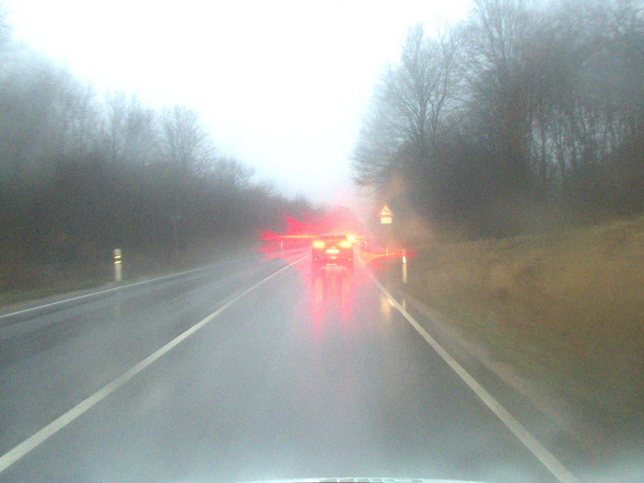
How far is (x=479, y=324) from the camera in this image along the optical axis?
11417mm

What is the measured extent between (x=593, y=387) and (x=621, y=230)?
9238mm

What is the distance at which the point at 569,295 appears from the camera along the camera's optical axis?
39.9 ft

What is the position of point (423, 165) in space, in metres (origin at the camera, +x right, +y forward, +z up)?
(5.49, 35.04, 3.92)

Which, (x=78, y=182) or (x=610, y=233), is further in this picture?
(x=78, y=182)

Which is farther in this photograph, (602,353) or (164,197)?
(164,197)

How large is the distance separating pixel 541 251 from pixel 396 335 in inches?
744

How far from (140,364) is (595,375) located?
5183 millimetres

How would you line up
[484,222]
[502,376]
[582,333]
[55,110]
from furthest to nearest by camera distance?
1. [55,110]
2. [484,222]
3. [582,333]
4. [502,376]

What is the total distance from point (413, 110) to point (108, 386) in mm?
30113

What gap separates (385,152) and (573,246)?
65.5ft

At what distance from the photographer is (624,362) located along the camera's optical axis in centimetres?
788

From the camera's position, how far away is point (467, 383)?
7088mm

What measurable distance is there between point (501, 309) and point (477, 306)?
1258 millimetres

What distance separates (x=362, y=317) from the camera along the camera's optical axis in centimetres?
3521

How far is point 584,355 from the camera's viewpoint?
8.69 meters

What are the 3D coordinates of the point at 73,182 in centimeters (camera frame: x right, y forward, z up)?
(-1129, 2978, 257)

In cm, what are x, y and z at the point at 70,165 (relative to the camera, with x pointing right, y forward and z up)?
(-1299, 3385, 374)

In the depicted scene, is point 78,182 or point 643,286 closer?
point 643,286

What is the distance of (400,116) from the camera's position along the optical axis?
3484 cm

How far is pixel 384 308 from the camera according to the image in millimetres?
35457

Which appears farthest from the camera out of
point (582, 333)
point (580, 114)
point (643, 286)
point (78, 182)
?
point (78, 182)

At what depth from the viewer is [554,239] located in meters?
17.7
